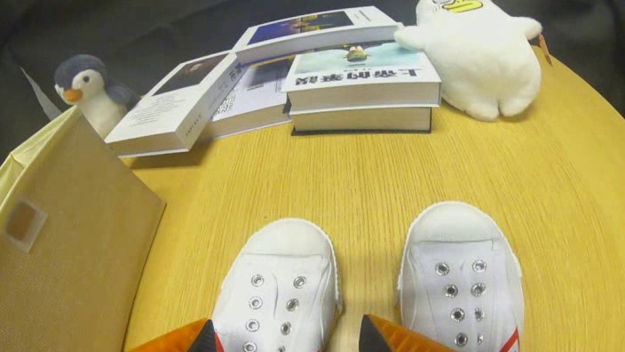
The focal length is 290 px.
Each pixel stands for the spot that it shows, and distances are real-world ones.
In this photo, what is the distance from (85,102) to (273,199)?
39.4 cm

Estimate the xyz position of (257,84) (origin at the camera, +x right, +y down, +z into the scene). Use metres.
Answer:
(-0.084, -0.169, 0.436)

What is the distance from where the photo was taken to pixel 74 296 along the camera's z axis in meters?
0.167

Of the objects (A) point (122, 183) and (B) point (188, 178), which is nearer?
(A) point (122, 183)

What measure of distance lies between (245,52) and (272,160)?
0.196 meters

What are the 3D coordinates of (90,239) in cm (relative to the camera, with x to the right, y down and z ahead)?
(-20.3, 6.0, 20.4)

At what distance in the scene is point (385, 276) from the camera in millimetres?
213

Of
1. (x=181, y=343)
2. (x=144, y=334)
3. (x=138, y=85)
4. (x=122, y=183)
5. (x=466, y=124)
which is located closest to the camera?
(x=181, y=343)

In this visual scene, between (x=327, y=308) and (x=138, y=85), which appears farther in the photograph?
(x=138, y=85)

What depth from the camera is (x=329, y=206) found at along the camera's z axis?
27.3 centimetres

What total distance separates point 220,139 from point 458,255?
1.120ft

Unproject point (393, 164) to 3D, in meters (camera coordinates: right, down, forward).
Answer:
(0.083, -0.014, 0.290)

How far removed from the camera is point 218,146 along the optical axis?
1.256 ft

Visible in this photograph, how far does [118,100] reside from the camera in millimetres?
407

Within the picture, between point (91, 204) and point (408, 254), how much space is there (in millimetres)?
272

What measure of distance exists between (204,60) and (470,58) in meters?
0.465

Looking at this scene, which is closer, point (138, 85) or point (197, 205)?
point (197, 205)

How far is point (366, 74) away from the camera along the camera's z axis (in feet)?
0.973

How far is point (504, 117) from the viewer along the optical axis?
0.305 metres

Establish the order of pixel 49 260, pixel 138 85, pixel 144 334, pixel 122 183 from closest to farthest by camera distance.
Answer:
pixel 49 260 < pixel 144 334 < pixel 122 183 < pixel 138 85

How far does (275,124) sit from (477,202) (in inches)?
10.57

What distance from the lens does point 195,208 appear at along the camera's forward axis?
0.312 m

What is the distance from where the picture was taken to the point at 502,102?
28.7 centimetres
